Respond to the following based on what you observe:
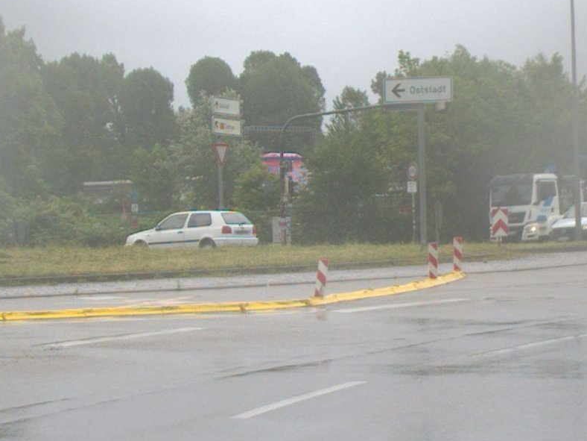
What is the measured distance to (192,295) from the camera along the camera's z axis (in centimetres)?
3255

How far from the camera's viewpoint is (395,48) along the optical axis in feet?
151

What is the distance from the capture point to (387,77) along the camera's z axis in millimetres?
46070

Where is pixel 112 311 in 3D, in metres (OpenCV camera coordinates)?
(-2.04, 1.01, 28.73)

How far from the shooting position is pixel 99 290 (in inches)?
1322

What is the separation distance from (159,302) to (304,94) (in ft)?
51.1

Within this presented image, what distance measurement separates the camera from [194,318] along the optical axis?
28147 millimetres

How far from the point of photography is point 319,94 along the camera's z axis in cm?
4589

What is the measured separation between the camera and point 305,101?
4598cm

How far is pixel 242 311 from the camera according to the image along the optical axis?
2937 centimetres

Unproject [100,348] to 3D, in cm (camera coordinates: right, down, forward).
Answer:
(-177, 116, 2332)

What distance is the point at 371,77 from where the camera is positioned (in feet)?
151

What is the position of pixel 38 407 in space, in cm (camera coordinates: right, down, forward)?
(-214, 156, 2142)
